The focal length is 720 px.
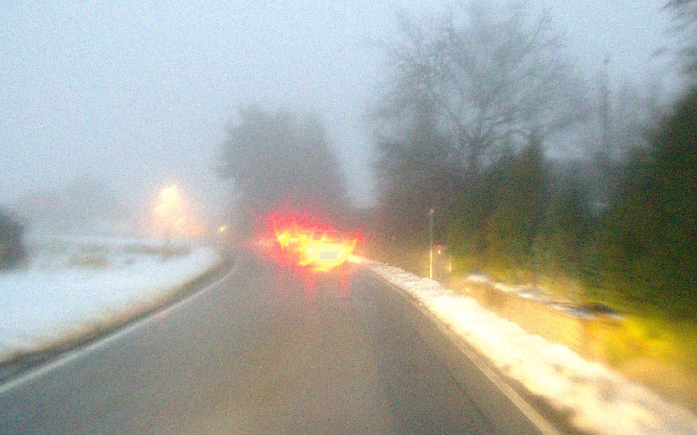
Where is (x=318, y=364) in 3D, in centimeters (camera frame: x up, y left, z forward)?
(-163, 35, 837)

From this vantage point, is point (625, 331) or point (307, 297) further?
point (307, 297)

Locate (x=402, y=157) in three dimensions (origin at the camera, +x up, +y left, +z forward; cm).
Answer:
(225, -211, 2813)

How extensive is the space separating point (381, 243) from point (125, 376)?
86.4ft

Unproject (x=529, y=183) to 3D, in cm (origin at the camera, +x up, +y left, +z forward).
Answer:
(55, -307, 1206)

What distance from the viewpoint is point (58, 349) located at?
964 centimetres

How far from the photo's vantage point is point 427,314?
1352 cm

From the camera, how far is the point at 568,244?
31.6 ft

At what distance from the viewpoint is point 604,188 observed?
1042 centimetres

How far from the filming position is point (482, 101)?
1078 inches

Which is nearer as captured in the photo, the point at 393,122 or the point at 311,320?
the point at 311,320

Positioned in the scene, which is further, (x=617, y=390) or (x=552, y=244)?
(x=552, y=244)

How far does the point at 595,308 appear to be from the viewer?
29.9ft

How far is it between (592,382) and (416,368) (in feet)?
6.82

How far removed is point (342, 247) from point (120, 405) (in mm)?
20761

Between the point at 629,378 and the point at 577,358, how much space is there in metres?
1.02

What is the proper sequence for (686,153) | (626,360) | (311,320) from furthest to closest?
(311,320)
(626,360)
(686,153)

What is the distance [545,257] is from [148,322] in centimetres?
650

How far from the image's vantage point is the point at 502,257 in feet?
39.9

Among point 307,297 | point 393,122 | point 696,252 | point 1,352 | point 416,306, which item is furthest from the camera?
point 393,122

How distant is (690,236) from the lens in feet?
16.8

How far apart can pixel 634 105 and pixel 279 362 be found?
19.8 ft

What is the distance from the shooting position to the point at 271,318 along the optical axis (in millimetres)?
12479
